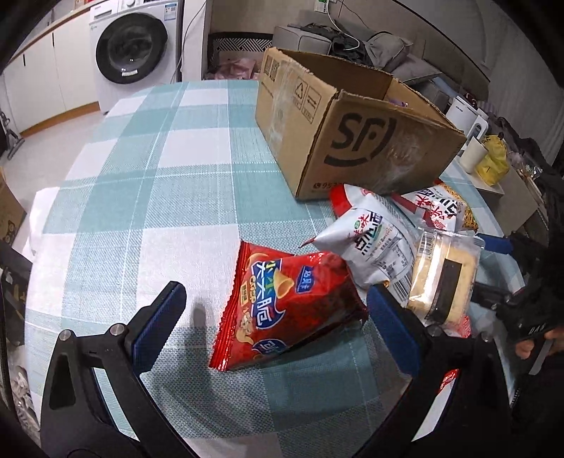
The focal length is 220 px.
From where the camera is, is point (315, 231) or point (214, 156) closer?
point (315, 231)

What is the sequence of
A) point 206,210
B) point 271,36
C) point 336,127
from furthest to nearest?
point 271,36, point 206,210, point 336,127

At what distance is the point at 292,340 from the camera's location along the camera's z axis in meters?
0.114

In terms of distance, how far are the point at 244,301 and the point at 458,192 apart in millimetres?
499

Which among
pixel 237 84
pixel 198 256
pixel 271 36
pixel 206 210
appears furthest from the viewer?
pixel 271 36

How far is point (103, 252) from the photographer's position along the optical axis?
0.547 ft

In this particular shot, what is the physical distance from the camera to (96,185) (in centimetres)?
21.0

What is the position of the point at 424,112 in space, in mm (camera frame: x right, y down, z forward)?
(245, -180, 263)

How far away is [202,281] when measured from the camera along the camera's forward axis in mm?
174

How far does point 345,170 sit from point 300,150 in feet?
0.167

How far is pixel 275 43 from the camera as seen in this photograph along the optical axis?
160.4 cm

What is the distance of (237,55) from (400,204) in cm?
239.4

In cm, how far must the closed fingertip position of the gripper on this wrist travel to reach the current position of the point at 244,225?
9.5

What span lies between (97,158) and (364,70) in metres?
0.458

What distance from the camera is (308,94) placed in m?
0.169

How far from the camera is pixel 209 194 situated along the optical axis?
23.1 centimetres

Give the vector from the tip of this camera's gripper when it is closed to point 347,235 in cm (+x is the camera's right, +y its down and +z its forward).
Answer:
(5.2, -2.5, 2.4)

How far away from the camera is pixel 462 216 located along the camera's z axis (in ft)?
0.651

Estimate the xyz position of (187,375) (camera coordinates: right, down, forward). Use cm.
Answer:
(-6.7, 11.6, 12.4)

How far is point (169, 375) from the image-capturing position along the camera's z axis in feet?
0.393

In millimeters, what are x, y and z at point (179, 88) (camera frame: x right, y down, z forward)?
(-226, -309, 401)

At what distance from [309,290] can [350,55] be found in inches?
74.95

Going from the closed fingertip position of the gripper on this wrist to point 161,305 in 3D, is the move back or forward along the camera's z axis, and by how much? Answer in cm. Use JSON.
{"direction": "back", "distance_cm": 4.3}

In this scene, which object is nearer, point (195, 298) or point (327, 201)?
point (195, 298)

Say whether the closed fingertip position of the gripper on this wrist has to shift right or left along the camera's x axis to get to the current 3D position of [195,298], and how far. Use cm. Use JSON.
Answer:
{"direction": "left", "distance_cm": 6.7}

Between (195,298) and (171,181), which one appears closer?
(195,298)

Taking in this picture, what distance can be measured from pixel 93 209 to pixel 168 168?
4.36 inches
